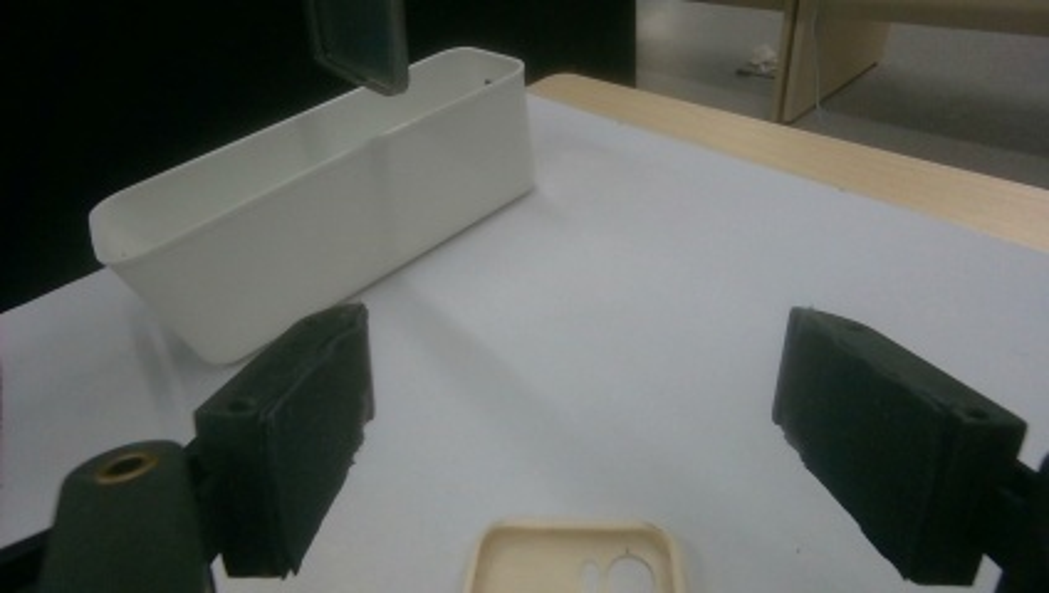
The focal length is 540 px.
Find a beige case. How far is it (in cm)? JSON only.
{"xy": [577, 562], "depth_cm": 21.2}
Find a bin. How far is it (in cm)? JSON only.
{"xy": [308, 196], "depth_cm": 30.9}
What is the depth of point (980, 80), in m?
1.714
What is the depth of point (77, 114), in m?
0.686
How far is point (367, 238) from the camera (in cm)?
34.5
